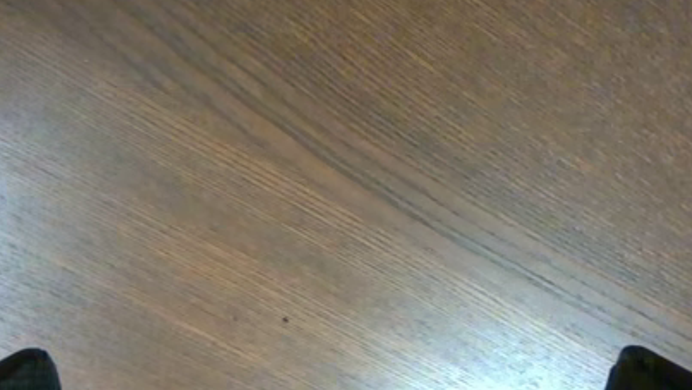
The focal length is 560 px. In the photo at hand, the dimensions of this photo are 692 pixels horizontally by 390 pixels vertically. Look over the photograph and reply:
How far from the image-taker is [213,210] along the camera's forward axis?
9.84 inches

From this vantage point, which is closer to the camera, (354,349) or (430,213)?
(430,213)

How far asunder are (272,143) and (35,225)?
118 millimetres

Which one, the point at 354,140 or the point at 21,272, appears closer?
the point at 354,140

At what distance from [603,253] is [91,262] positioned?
23.7 cm

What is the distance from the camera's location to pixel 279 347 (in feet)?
0.911

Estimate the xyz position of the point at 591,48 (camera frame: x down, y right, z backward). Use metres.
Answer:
(-0.059, 0.099, -0.223)

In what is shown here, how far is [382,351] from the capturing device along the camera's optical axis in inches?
10.93

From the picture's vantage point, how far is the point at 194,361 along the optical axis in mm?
281

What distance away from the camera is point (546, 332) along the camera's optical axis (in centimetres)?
27.3

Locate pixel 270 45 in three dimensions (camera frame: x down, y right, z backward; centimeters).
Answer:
(-6.0, -3.0, -22.3)

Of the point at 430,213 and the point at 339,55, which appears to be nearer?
the point at 339,55

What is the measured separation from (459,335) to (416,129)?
0.350ft

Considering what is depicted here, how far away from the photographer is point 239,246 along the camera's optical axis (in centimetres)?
25.7

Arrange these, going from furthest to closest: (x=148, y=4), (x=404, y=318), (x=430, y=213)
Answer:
(x=404, y=318), (x=430, y=213), (x=148, y=4)

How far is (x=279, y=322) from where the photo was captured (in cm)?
27.2

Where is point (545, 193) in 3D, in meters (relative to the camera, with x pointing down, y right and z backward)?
(-0.001, 0.088, -0.246)

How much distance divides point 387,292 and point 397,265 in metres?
0.015

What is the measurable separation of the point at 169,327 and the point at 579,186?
0.665 feet

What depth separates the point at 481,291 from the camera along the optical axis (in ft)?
0.869

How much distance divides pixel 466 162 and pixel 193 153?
0.387 feet

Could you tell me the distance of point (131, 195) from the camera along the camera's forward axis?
0.812ft

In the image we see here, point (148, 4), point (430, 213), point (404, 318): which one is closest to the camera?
point (148, 4)
